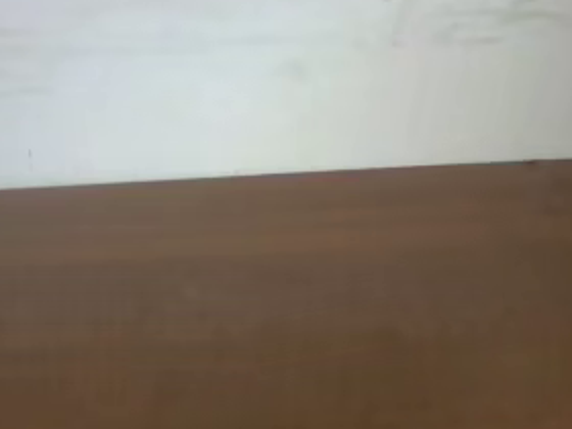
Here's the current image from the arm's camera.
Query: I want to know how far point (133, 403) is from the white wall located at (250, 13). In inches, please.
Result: About 13.6 inches.
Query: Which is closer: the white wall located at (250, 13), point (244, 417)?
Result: Point (244, 417).
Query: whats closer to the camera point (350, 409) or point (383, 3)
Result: Point (350, 409).
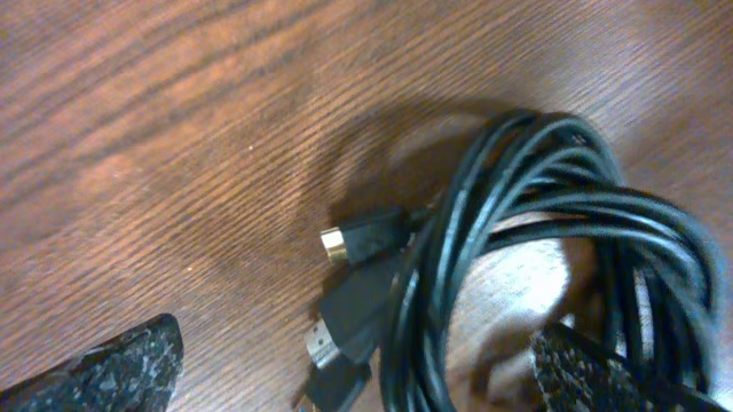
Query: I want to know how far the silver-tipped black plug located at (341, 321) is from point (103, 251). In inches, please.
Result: About 3.0 inches.
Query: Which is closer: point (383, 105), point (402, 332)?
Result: Point (402, 332).
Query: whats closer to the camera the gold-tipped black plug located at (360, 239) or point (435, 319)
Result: Point (435, 319).
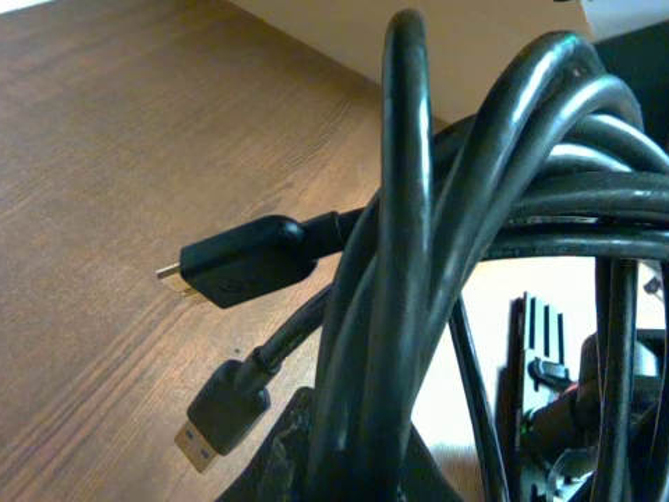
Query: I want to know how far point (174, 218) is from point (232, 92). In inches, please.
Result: About 10.4 inches.
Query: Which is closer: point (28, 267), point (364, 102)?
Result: Point (28, 267).
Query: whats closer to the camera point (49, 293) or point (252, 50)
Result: Point (49, 293).
